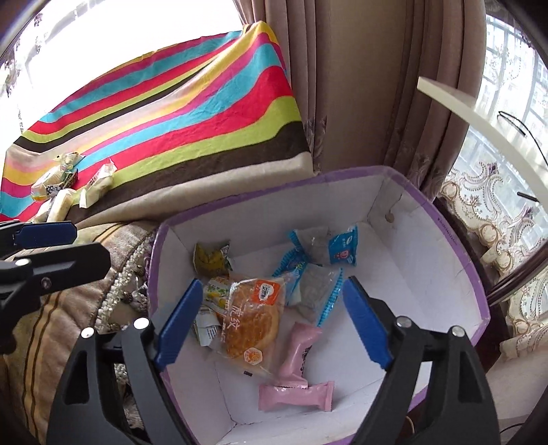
Check which of the surface at (427, 124) and the surface at (231, 154) is farther from the camera. As for the surface at (427, 124) and the surface at (231, 154), the farther away is the surface at (427, 124).
Check which of the surface at (328, 116) and the surface at (219, 160) is farther from the camera. As for the surface at (328, 116) and the surface at (219, 160), the farther away is the surface at (328, 116).
Check which of the surface at (274, 278) and the surface at (410, 77) is farther from the camera. As for the surface at (274, 278) and the surface at (410, 77), the farther away is the surface at (410, 77).
How far from the camera would you say the surface at (333, 223) is, in centimetres? Measured from the camera, the surface at (333, 223) is 31.7 cm away.
For the log: distance between the surface at (274, 278) and the surface at (333, 223), in centimetres? distance from the surface at (274, 278) to the surface at (333, 223) is roughly 13.8 cm
